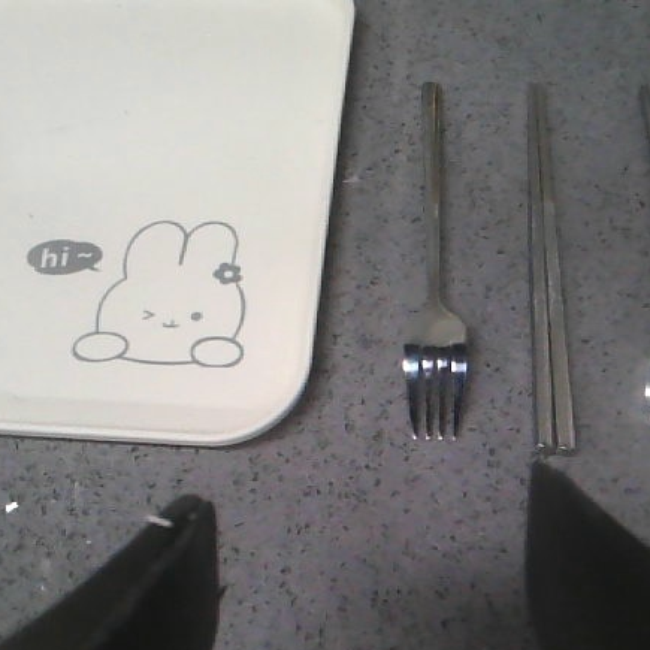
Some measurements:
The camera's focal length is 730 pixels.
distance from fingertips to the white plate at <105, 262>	23.7 cm
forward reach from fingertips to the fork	16.7 cm
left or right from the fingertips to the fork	Right
